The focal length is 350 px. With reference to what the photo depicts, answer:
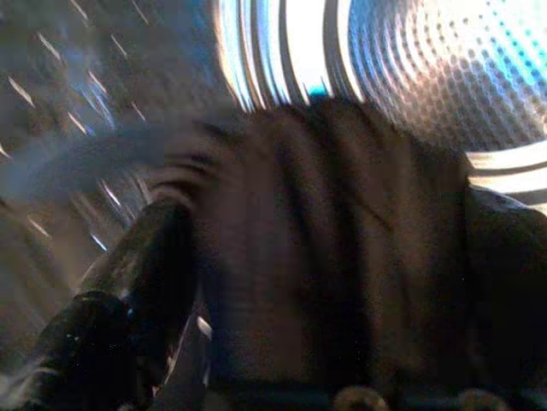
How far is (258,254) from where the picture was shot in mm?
75

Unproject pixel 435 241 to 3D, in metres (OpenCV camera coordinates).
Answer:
(0.039, 0.010, 0.082)

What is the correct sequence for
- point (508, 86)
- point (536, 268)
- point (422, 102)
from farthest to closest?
point (422, 102), point (508, 86), point (536, 268)

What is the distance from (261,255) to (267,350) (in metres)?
0.020

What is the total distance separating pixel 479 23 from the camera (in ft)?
1.144

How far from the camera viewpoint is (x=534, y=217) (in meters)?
0.069

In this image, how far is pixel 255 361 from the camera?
2.77 inches

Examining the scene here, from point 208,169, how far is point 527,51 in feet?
1.267

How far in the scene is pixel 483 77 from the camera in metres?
0.347

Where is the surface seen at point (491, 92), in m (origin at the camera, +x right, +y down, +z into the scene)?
(0.220, -0.109, 0.348)

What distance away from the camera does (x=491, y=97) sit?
0.350 meters

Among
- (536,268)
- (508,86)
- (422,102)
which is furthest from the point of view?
(422,102)

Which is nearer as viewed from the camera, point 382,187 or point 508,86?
point 382,187

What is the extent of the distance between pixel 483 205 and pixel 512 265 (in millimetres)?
14

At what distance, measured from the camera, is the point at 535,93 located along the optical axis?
1.095 feet

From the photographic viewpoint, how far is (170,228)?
67 millimetres

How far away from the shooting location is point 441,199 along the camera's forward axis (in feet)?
0.274

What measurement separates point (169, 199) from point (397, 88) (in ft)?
1.432

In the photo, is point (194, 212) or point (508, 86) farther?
point (508, 86)

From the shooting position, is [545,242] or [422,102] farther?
[422,102]

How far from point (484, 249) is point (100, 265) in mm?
85

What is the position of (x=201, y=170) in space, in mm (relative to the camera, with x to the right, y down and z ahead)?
(-17, -7, 81)
